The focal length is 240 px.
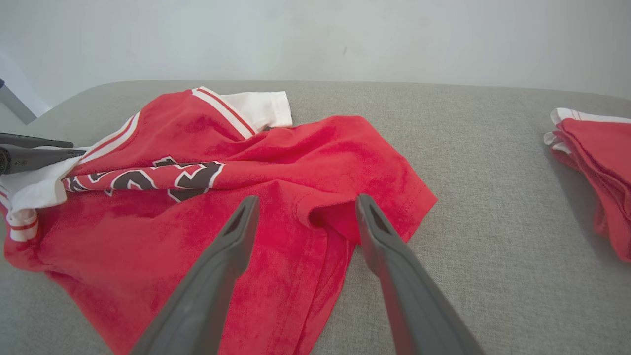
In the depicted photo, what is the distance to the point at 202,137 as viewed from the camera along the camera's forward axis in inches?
9.19

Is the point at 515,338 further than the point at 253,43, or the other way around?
the point at 253,43

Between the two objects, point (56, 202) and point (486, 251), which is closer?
point (486, 251)

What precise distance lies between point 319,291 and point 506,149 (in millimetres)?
229

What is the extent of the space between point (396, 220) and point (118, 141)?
0.300m

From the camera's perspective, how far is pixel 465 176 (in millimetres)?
215

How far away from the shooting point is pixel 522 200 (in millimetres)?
194

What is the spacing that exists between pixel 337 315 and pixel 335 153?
12.4 centimetres

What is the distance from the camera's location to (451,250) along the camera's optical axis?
174mm

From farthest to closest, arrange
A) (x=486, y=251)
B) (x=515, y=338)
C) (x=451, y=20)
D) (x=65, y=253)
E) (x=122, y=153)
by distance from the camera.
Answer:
(x=451, y=20)
(x=122, y=153)
(x=65, y=253)
(x=486, y=251)
(x=515, y=338)

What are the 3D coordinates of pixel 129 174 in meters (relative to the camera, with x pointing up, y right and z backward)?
(0.018, -0.158, -0.200)

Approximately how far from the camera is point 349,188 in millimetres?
177

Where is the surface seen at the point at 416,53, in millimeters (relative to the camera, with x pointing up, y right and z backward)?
(276, 196, -460)

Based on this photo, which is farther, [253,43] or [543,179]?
[253,43]

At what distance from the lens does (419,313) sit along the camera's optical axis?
60 mm

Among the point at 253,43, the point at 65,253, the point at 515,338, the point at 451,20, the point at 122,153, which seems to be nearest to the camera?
the point at 515,338

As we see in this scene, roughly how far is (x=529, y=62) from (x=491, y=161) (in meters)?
0.363

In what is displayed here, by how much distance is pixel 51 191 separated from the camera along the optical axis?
201mm

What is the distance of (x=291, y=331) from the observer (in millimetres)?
150

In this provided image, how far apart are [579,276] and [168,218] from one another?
0.988ft

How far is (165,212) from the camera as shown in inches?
7.75

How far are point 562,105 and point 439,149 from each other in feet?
0.688

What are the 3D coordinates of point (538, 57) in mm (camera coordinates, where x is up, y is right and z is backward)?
(247, 401, -410)
